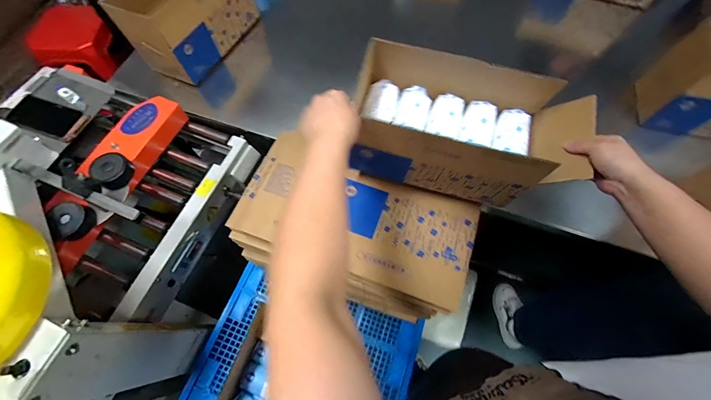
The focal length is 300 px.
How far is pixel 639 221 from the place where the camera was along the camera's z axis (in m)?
0.408

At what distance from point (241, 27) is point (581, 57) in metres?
1.266

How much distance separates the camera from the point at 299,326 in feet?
0.738

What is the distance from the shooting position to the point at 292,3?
1198mm

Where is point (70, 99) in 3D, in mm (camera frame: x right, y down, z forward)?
(-649, -229, 687)

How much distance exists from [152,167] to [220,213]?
199 millimetres

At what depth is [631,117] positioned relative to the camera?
81.1 cm

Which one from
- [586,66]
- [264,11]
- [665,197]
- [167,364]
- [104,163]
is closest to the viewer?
[665,197]

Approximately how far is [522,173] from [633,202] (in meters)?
0.138

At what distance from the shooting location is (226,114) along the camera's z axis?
979 mm

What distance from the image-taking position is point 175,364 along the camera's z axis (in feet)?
2.494

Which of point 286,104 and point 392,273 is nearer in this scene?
point 392,273

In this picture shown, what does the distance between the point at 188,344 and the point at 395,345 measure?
1.795ft

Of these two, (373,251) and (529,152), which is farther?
(373,251)

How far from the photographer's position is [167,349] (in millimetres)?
741

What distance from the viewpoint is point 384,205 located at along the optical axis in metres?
0.672

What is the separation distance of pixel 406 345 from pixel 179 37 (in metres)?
0.987

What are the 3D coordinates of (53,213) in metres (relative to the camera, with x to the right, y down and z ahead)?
(-0.585, 0.027, 0.584)

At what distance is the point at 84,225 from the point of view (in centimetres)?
63.9

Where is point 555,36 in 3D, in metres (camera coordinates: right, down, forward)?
(0.794, -0.649, 1.197)

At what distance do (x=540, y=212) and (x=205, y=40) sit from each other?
0.973m

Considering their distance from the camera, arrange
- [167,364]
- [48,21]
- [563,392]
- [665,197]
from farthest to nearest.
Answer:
[48,21] → [167,364] → [665,197] → [563,392]
